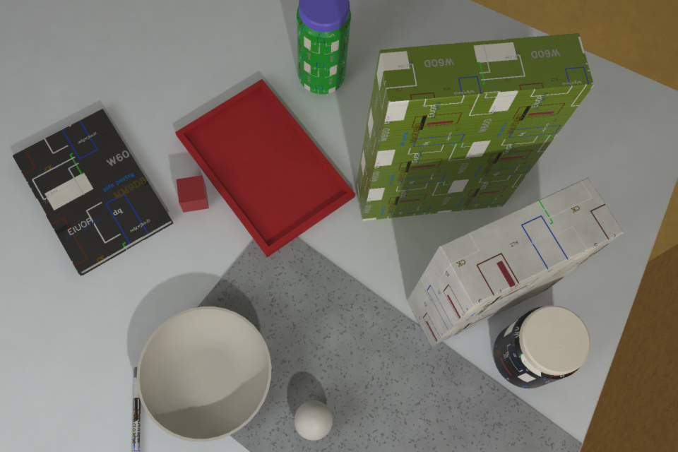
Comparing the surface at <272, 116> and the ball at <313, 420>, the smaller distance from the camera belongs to the ball at <313, 420>.
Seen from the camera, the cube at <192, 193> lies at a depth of 0.833 meters.
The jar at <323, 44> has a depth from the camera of 0.810 meters.
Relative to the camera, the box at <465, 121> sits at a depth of 0.639 meters.
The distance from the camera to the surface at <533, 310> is 0.738 meters.
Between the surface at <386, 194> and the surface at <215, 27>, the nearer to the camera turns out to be the surface at <386, 194>.
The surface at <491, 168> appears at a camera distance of 0.755 meters.
